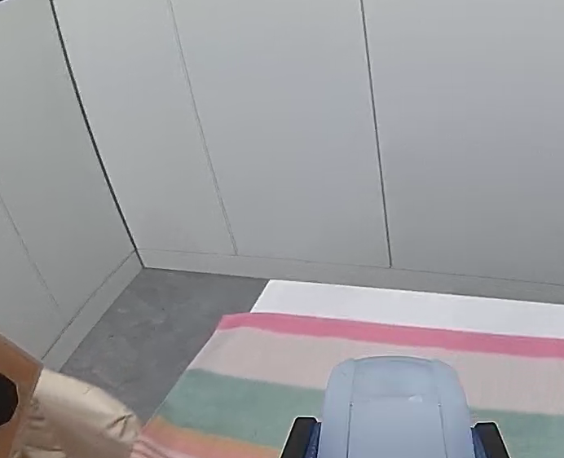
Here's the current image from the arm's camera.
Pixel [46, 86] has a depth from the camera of 1307 millimetres.
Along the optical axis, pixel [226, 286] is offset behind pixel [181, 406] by 961 millimetres.
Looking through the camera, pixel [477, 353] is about 537 millimetres away.
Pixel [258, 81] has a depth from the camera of 1151 millimetres.
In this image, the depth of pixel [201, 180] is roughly 1403 millimetres.
